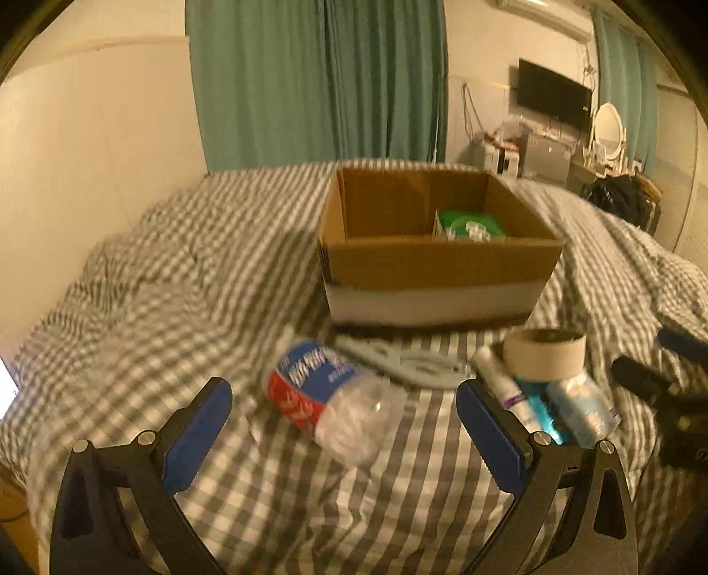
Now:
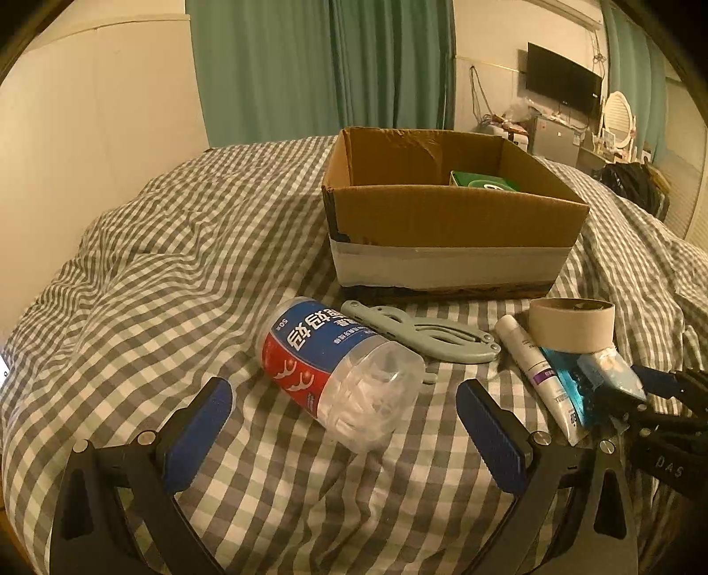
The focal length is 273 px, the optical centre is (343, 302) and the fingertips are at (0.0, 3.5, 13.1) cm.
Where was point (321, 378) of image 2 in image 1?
[318, 407]
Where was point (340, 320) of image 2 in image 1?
[334, 358]
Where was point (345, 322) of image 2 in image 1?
[338, 361]
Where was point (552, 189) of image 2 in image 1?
[531, 226]
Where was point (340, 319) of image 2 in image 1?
[333, 357]
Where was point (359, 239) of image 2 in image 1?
[350, 285]
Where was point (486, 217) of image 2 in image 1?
[465, 262]
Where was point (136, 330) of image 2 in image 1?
[153, 361]
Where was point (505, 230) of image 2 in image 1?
[482, 273]
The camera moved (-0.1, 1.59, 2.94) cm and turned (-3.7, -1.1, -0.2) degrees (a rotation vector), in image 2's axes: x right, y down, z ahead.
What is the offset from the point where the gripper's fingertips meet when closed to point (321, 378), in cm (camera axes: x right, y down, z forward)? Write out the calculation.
In image 1: (318, 407)
Lens distortion: small
With the camera's turn undone = (318, 407) rotated by (3.7, 1.1, 0.2) degrees = (323, 387)
Parallax in y = 387 - 378 = 9 px, too small to triangulate
Estimated depth ≈ 12.8 cm
Right of the camera = (x - centre x) * depth / focal length = (321 - 343) * 12.8 / 273 = -1.0 cm
Down from the camera = (y - centre y) * depth / focal length = (378 - 302) * 12.8 / 273 = 3.6 cm
Offset = (right, down, depth) - fingertips = (-1.0, 3.6, 12.8) - (0.0, 3.5, 13.1) = (-1.0, 0.1, -0.3) cm
Would closing now pinch that exact spot? yes
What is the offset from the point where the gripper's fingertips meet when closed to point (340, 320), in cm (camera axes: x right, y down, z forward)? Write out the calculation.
In image 1: (334, 358)
Lens distortion: small
With the camera's turn undone = (334, 358) rotated by (3.7, 1.1, 0.2) degrees = (339, 340)
Parallax in y = 340 - 320 = 20 px
Pixels from centre = 340 - 302 = 38 px
Depth = (focal length * move down - pixels from centre * move ahead) / parallax = (273 * 1.59 - 38 * 2.94) / 20 = (434.07 - 111.72) / 20 = 322.35 / 20 = 16.1 cm
Right of the camera = (x - centre x) * depth / focal length = (340 - 343) * 16.1 / 273 = -0.2 cm
Down from the camera = (y - centre y) * depth / focal length = (320 - 302) * 16.1 / 273 = 1.1 cm
Offset = (right, down, depth) - fingertips = (-0.2, 1.1, 16.1) - (0.0, 3.5, 13.1) = (-0.2, -2.4, 3.0) cm
Would closing now pinch that exact spot? no
